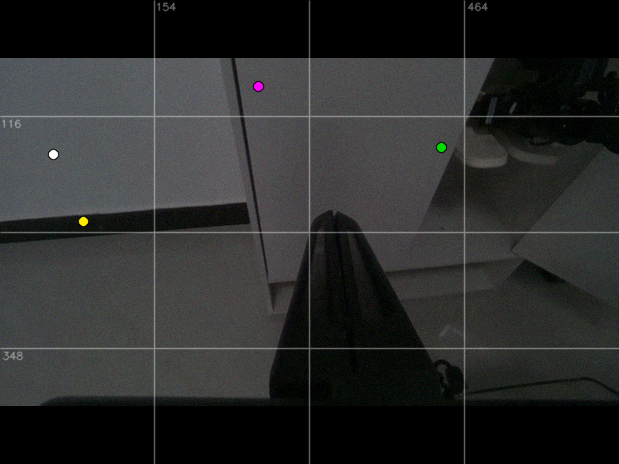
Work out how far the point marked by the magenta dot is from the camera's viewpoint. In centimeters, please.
25.2 cm
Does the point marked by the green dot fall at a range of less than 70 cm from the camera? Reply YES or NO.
YES
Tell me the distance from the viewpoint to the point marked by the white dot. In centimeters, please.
53.6 cm
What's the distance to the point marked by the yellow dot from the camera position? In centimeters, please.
63.8 cm
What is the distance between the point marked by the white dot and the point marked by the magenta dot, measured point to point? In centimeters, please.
48.8 cm
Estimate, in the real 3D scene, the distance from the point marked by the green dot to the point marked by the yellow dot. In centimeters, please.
67.5 cm
